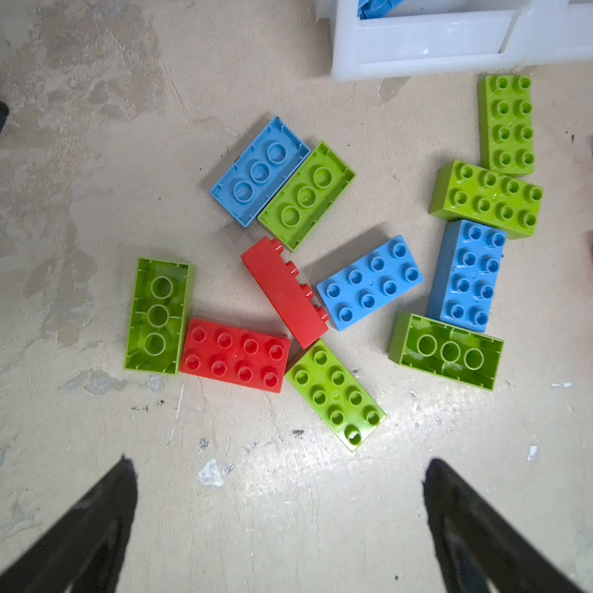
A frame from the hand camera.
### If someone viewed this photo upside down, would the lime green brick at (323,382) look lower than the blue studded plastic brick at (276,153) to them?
No

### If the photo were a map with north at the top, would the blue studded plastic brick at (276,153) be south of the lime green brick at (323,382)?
No

